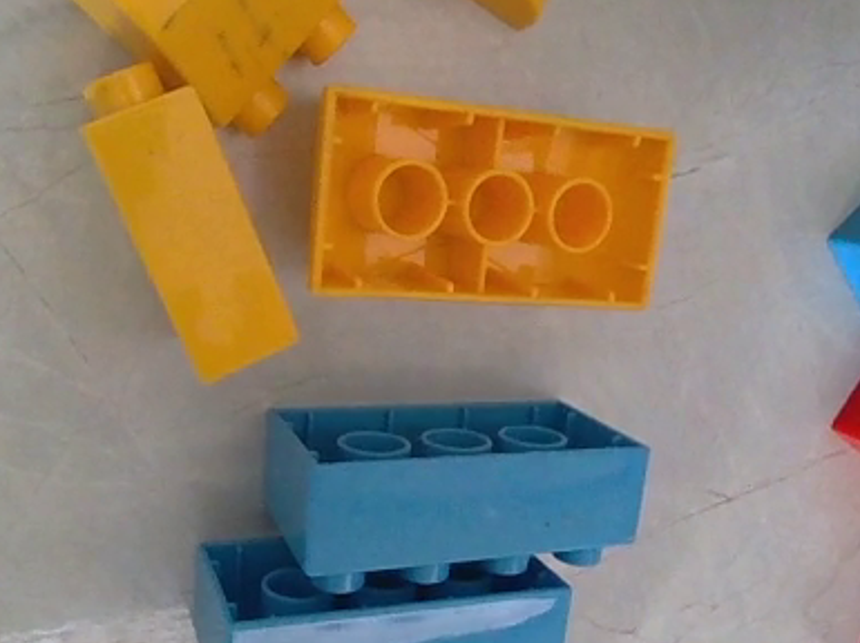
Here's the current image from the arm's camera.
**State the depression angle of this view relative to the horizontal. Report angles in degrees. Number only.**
64

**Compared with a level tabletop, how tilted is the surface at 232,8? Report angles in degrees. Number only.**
43

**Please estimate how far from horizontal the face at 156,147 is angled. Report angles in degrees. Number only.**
3

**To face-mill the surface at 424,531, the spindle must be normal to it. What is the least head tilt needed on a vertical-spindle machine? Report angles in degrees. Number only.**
2

